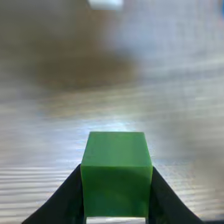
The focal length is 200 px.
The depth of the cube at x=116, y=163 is 8 cm.
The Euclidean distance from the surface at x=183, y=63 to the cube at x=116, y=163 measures 15 cm.
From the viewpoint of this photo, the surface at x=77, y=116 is 20 cm away.
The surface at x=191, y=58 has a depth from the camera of 20 cm.
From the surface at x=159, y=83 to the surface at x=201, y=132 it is 7 cm.
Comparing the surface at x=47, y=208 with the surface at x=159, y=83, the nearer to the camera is the surface at x=47, y=208.
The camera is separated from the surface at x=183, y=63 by 20 cm.
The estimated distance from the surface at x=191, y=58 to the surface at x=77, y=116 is 12 cm.
